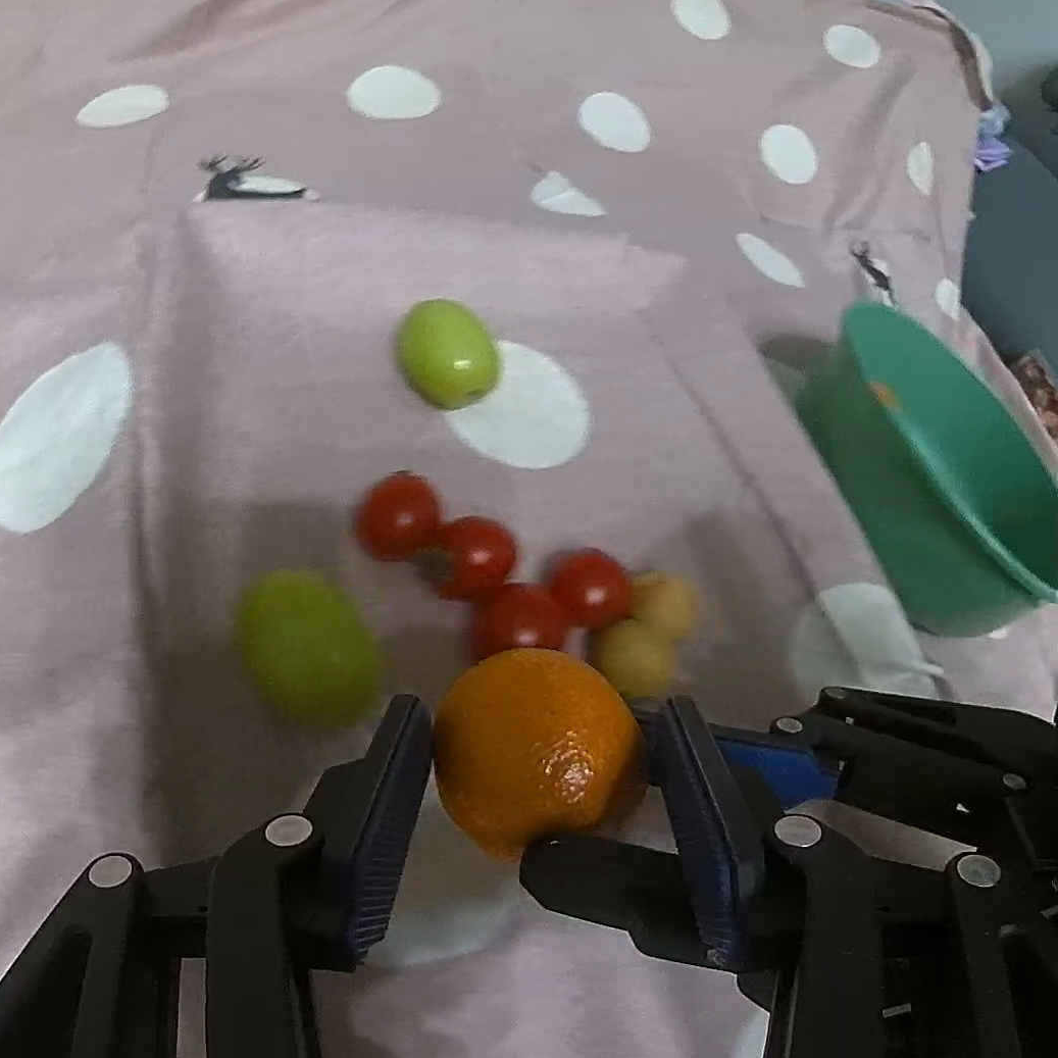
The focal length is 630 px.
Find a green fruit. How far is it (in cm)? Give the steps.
Position in the image: (447, 351)
Opposite edges: (405, 376), (488, 330)
Size in the image = sqrt((488 - 405)^2 + (376 - 330)^2) = 95 px
Actual size ≈ 3.7 cm
Depth = focal length * actual size / size in the image = 630 * 3.7 / 95 = 24.5 cm
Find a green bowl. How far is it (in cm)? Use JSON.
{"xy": [957, 508], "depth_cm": 21.7}
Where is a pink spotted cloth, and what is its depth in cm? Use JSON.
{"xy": [50, 393], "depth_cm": 16.5}
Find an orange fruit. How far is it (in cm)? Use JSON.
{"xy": [538, 747], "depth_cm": 10.7}
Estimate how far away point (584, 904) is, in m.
0.10
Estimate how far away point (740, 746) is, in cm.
13.6
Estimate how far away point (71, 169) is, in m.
0.23
